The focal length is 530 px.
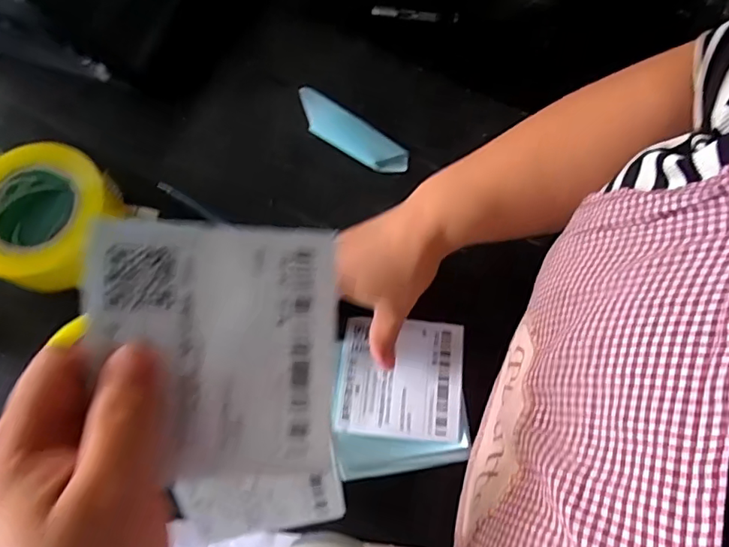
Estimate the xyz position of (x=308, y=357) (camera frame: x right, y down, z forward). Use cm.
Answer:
(-2.4, 3.7, 23.1)

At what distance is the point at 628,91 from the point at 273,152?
0.321 meters

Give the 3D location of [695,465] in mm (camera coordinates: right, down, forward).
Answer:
(109, 63, 173)

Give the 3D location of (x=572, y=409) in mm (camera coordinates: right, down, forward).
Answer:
(90, 59, 230)

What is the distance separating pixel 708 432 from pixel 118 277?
224 mm

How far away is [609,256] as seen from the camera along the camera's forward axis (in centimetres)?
25.5

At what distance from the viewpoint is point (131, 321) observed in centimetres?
21.9

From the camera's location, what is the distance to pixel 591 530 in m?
0.189

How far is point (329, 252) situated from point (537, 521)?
14.3cm

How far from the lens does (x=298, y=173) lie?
1.723 ft

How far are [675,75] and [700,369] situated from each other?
0.235 metres

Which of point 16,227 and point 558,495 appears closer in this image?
point 558,495

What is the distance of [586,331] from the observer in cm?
23.9

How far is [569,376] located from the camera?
23.7 centimetres

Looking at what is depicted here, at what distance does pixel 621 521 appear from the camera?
0.185m

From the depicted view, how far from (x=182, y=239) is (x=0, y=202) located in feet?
1.164

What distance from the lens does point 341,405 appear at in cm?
44.0

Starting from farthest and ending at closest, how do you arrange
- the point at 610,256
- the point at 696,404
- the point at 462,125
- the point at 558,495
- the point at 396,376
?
the point at 462,125
the point at 396,376
the point at 610,256
the point at 558,495
the point at 696,404

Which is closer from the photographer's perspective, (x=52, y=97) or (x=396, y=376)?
(x=396, y=376)

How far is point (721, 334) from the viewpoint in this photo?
0.617ft

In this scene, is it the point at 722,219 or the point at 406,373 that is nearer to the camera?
the point at 722,219

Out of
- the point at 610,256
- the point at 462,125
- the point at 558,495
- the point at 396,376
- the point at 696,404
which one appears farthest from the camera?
the point at 462,125
